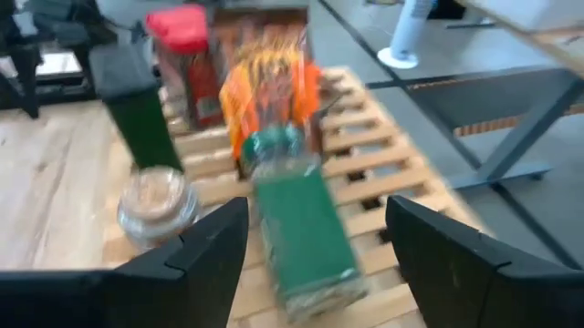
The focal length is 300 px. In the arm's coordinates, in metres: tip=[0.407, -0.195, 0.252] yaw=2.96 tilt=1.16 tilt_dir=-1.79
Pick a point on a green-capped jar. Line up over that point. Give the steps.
Green-capped jar: at (301, 223)
Spot straight below the gripper: (303, 271)
Gap right in the picture: about 0.000 m
Gap up in the picture: about 0.023 m
Picture right, in the arm's axes = (cos(yaw), sin(yaw)) = (cos(2.96), sin(2.96)) = (-0.984, 0.181)
Picture up, in the arm's axes = (-sin(yaw), cos(yaw)) = (-0.181, -0.984)
Move = gap right * picture right + gap up * picture up = 0.000 * (-0.984, 0.181) + 0.023 * (-0.181, -0.984) = (-0.004, -0.023) m
Target = tip + move = (0.407, -0.195) + (-0.004, -0.023) = (0.403, -0.218) m
Length of the move = sqrt((-0.004)^2 + (-0.023)^2) = 0.023 m
Lined up before the move (within 0.02 m)? 0.023 >= 0.02, so no
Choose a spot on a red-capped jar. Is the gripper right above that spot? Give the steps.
Red-capped jar: at (187, 67)
Spot straight below the gripper: (303, 271)
Gap right in the picture: about -0.082 m
Gap up in the picture: about 0.135 m
Picture right, in the arm's axes = (cos(yaw), sin(yaw)) = (cos(2.96), sin(2.96)) = (-0.984, 0.181)
Picture up, in the arm's axes = (-sin(yaw), cos(yaw)) = (-0.181, -0.984)
Move = gap right * picture right + gap up * picture up = -0.082 * (-0.984, 0.181) + 0.135 * (-0.181, -0.984) = (0.056, -0.148) m
Target = tip + move = (0.407, -0.195) + (0.056, -0.148) = (0.463, -0.343) m
Length of the move = sqrt(0.056^2 + (-0.148)^2) = 0.158 m
Lined up (within 0.02 m)? 0.158 >= 0.02, so no
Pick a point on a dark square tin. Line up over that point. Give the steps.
Dark square tin: at (137, 104)
Spot straight below the gripper: (303, 271)
Gap right in the picture: about -0.096 m
Gap up in the picture: about 0.078 m
Picture right, in the arm's axes = (cos(yaw), sin(yaw)) = (cos(2.96), sin(2.96)) = (-0.984, 0.181)
Picture up, in the arm's axes = (-sin(yaw), cos(yaw)) = (-0.181, -0.984)
Move = gap right * picture right + gap up * picture up = -0.096 * (-0.984, 0.181) + 0.078 * (-0.181, -0.984) = (0.080, -0.094) m
Target = tip + move = (0.407, -0.195) + (0.080, -0.094) = (0.487, -0.289) m
Length of the move = sqrt(0.080^2 + (-0.094)^2) = 0.123 m
Lined up before the move (within 0.02 m)? 0.123 >= 0.02, so no
